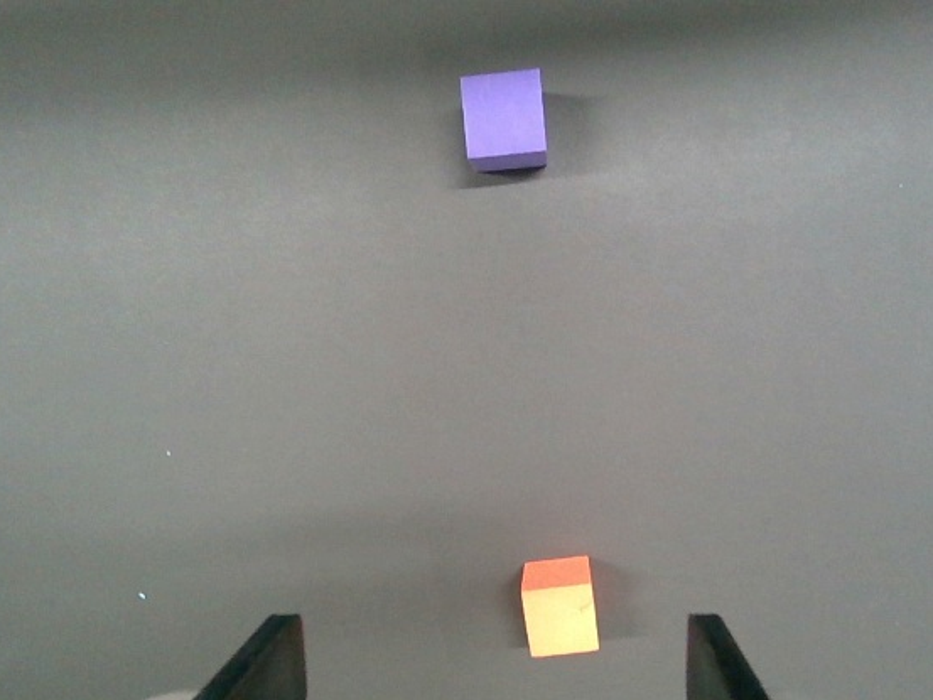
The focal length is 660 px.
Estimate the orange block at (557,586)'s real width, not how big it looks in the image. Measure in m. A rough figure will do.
Around 0.06 m

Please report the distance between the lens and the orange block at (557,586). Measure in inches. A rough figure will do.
Around 22 in

